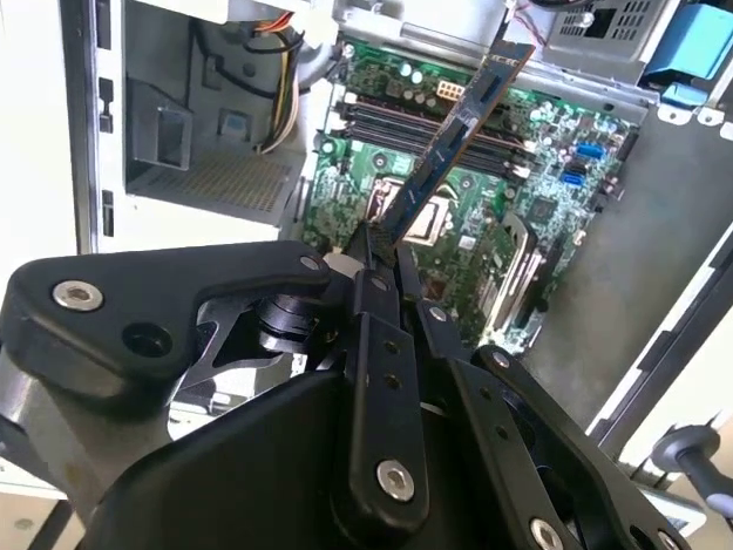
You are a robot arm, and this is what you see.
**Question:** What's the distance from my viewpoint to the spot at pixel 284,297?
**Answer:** I'd estimate 0.105m.

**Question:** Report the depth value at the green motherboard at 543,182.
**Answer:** It's roughly 0.388m from the lens.

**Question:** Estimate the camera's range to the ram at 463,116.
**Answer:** 0.157m from the camera.

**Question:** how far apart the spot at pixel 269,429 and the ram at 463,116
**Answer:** 0.126m

